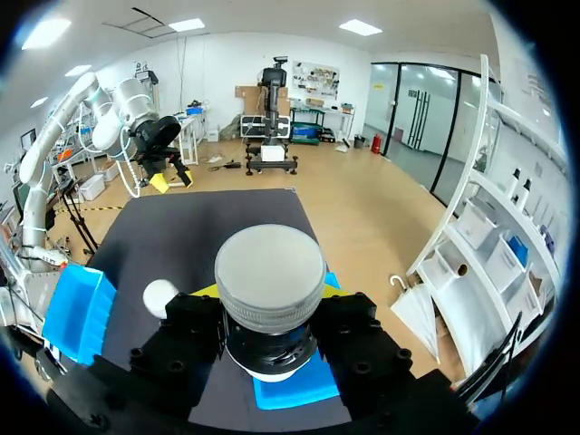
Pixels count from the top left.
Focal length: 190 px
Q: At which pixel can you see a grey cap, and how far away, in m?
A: (270, 274), 0.07 meters
